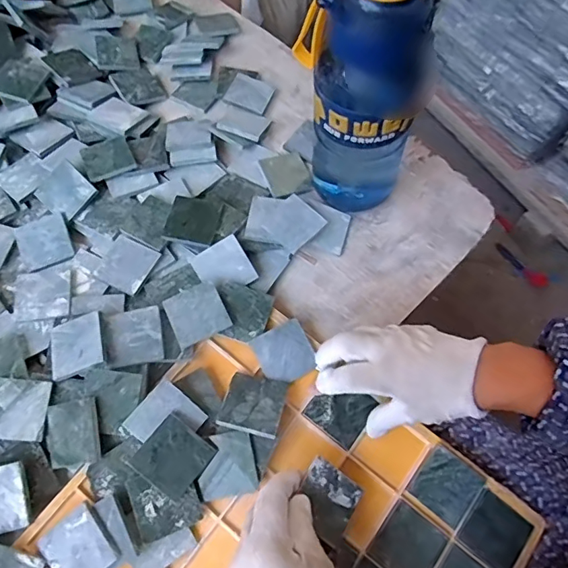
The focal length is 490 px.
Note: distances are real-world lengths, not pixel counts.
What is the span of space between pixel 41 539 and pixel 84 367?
5.20 inches

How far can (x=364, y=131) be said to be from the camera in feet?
1.28

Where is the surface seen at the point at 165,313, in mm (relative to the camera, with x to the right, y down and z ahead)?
(-107, 27, 444)

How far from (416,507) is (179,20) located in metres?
0.61

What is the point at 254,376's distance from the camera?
17.12 inches

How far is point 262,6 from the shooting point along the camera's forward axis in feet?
2.73

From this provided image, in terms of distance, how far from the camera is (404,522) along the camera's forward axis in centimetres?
40.2

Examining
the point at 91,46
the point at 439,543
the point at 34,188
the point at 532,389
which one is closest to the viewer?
the point at 532,389

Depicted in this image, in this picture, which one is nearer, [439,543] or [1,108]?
[439,543]

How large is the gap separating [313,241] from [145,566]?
0.31m

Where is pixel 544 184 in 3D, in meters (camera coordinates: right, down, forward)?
(0.518, -0.197, 0.982)

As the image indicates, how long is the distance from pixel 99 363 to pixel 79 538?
0.432 feet

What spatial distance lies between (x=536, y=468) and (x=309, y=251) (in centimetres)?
28.4

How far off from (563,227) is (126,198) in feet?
2.76

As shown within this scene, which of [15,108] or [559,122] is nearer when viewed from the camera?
[15,108]

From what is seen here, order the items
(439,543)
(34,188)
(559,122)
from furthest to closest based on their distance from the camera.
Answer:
(559,122), (34,188), (439,543)

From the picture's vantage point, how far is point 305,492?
378 millimetres

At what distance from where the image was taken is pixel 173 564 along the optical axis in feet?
1.28

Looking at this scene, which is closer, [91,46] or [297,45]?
[297,45]

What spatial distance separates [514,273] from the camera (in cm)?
102.3

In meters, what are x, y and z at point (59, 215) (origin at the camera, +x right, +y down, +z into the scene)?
(-0.224, -0.069, 0.494)

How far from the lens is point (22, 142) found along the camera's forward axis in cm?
52.8

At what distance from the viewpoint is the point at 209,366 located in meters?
0.43
